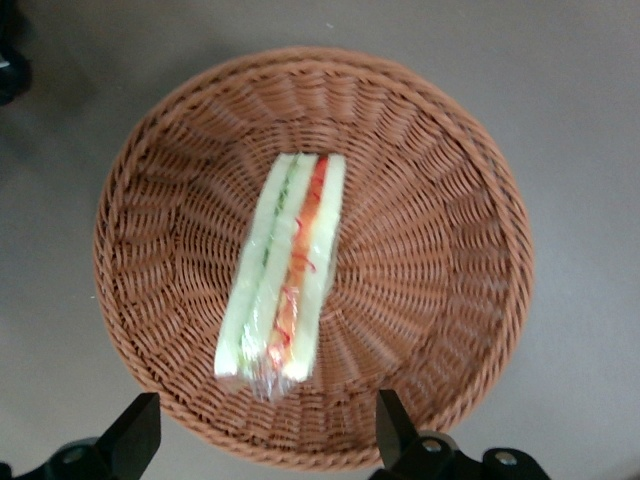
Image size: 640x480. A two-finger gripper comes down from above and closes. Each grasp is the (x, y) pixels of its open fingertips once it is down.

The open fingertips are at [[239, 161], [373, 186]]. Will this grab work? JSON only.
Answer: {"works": false, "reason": "slips"}

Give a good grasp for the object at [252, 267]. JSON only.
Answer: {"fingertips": [[195, 304], [357, 329]]}

